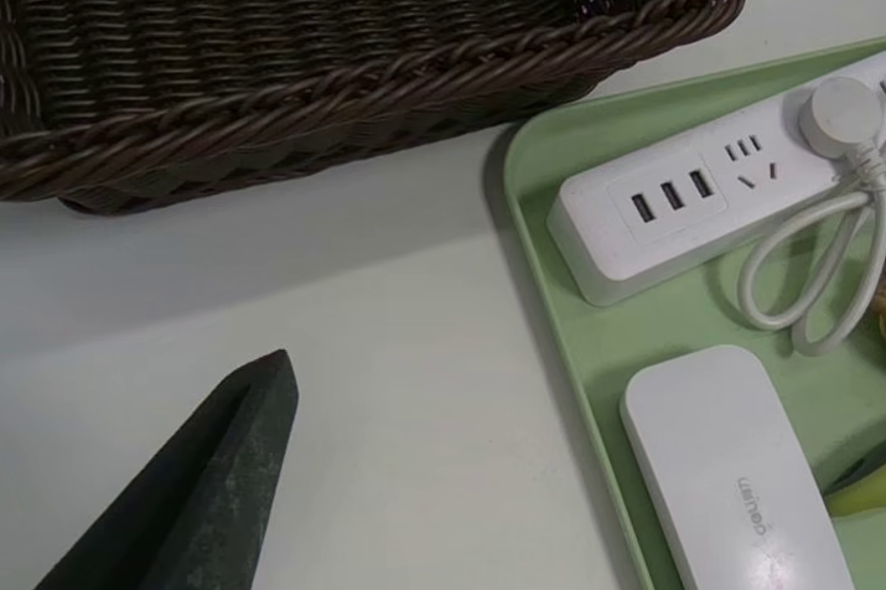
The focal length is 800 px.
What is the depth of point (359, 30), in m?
0.349
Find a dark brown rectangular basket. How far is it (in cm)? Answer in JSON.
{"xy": [118, 84], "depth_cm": 32.5}
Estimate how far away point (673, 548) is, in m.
0.307
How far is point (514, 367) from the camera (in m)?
0.336
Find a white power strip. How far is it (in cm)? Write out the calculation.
Location: (679, 200)
Edge pixels: (768, 99), (813, 199)
Size in the image = sqrt((813 - 768)^2 + (199 - 99)^2) = 110 px
Physical size: about 4.8 cm
Depth = focal length * physical size / size in the image = 800 * 4.8 / 110 = 34.9 cm
